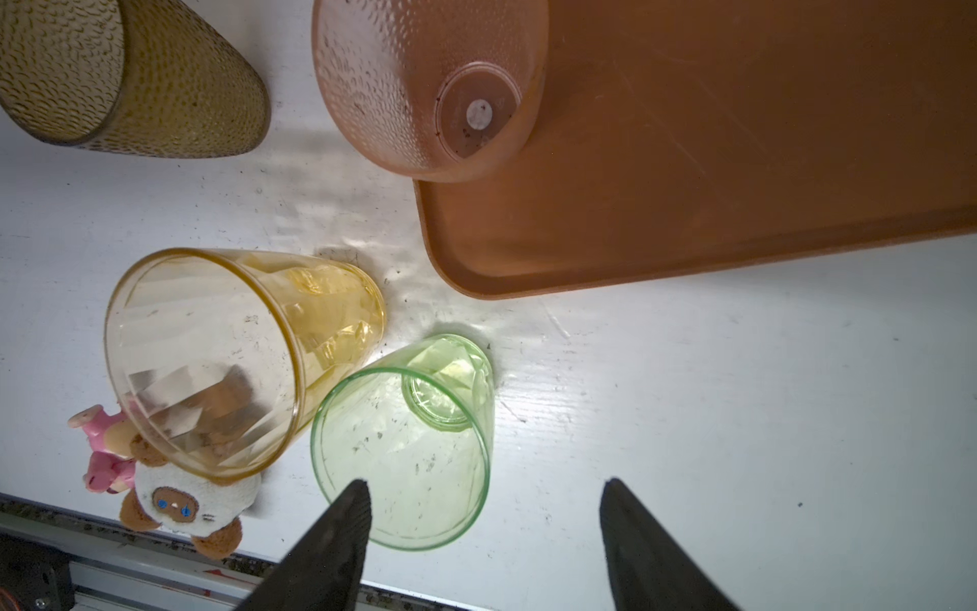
toward the amber tumbler located at (120, 75), the camera-relative depth direction for the pale green dimpled translucent tumbler located at (429, 429): closer
The horizontal direction the amber tumbler located at (120, 75) must move in the image to reach the pale green dimpled translucent tumbler located at (429, 429) is right.
Looking at the orange-brown tray located at (748, 132), you'd find the gripper off to the left in this shot.
The answer for where the amber tumbler located at (120, 75) is vertically in the image relative to the pale green dimpled translucent tumbler located at (429, 429) is up.
Vertical direction of the orange-brown tray located at (748, 132) from the pale green dimpled translucent tumbler located at (429, 429) in the frame: up
